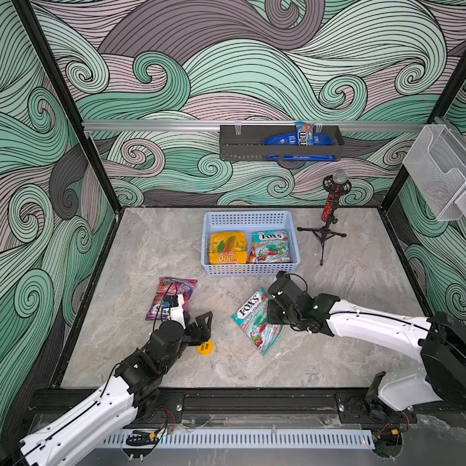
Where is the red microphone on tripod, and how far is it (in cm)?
(338, 184), 96.0 cm
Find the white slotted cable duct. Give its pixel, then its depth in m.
(357, 439), 0.705 m
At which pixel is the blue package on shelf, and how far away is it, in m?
(319, 139), 0.945 m
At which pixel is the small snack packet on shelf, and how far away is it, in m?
(305, 130), 0.925 m
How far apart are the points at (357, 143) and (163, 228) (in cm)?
82.8
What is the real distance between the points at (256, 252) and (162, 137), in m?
0.54
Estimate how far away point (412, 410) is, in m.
0.74
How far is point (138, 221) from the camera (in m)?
1.19
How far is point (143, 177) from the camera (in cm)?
116.2
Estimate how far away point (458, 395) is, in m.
0.43
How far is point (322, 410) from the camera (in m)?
0.75
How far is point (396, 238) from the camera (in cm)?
119.2
